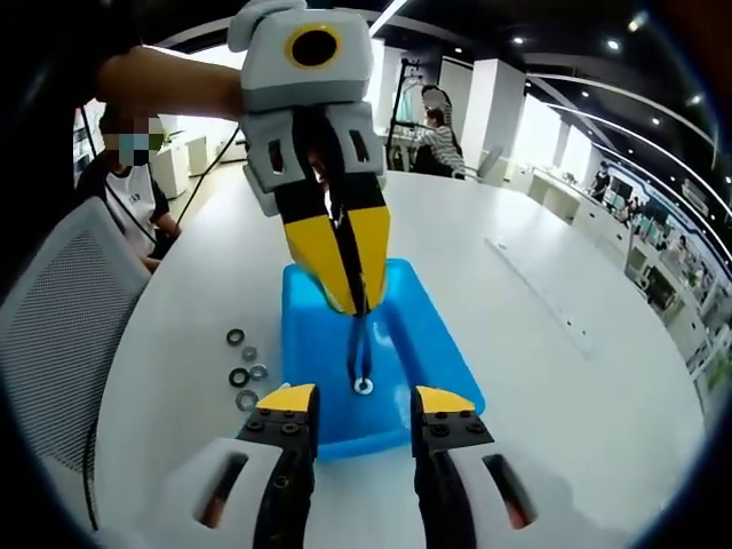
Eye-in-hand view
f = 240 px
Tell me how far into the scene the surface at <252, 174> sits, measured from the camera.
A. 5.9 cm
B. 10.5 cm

B

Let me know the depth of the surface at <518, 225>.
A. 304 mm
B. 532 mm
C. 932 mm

B

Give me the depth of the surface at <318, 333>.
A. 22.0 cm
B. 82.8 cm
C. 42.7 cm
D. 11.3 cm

A

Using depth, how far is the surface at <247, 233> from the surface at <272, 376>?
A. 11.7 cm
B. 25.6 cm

B

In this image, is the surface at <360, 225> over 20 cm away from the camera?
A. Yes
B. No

B

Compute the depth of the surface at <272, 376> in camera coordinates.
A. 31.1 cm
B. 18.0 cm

B

